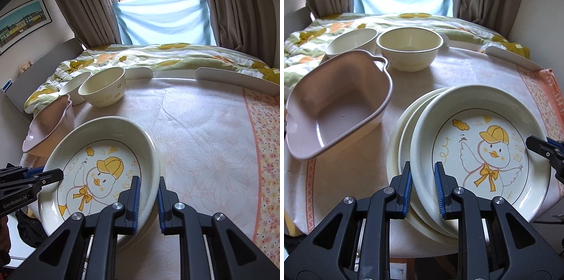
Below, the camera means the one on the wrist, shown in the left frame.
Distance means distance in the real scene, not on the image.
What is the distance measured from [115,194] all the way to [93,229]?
75 millimetres

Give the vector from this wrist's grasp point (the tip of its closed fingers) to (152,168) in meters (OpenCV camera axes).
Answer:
(0.004, -0.018, -0.012)

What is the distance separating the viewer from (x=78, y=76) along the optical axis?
348 mm

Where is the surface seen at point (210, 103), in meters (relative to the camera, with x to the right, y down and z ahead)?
(0.128, -0.068, 0.214)

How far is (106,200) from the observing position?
137mm

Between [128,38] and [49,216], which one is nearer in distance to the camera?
[49,216]

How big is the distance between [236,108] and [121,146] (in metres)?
0.214

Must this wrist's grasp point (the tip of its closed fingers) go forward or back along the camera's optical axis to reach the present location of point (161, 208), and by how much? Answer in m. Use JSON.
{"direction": "back", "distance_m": 0.053}

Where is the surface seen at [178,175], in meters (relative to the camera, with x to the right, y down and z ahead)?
(0.050, 0.044, 0.160)

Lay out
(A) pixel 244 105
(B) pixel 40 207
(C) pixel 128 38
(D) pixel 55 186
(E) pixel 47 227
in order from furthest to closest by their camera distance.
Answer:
(C) pixel 128 38 → (A) pixel 244 105 → (D) pixel 55 186 → (B) pixel 40 207 → (E) pixel 47 227

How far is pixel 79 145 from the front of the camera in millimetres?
190

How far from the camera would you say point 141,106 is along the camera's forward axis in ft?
0.835

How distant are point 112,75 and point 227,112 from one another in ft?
0.861

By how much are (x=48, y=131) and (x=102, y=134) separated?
23.2 centimetres

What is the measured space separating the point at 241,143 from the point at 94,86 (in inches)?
13.04

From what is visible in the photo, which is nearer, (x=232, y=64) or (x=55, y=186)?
(x=55, y=186)

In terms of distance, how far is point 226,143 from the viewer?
6.47 inches

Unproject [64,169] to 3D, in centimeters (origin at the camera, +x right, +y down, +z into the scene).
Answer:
(-11.8, 4.5, 17.9)

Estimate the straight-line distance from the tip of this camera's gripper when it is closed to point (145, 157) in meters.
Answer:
0.027

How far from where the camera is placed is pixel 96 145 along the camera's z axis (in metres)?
0.187

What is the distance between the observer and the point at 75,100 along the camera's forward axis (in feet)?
1.045

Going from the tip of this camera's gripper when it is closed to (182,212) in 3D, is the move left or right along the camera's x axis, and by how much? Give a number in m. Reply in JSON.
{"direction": "right", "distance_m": 0.017}

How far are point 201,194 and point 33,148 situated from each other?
28.7cm

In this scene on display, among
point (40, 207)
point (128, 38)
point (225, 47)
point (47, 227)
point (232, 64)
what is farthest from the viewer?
point (128, 38)

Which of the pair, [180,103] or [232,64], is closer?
[180,103]

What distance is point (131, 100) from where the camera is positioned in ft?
0.903

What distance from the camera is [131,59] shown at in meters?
0.855
